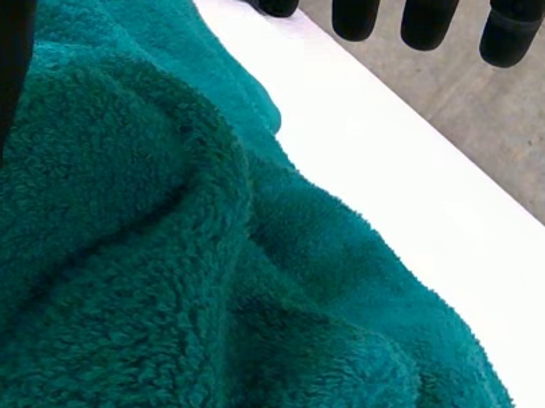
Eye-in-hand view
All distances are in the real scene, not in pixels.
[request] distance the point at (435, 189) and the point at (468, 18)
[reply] around 27.2 cm
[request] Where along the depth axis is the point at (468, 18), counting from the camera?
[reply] around 62.4 cm
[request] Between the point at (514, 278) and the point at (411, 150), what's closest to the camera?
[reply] the point at (514, 278)
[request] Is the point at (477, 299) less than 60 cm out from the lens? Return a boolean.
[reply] true
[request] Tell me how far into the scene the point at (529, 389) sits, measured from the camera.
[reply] around 28.4 cm
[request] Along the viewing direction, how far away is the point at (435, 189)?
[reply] around 46.2 cm
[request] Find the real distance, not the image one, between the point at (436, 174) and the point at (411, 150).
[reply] around 3.5 cm
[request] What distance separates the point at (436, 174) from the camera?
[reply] around 49.7 cm
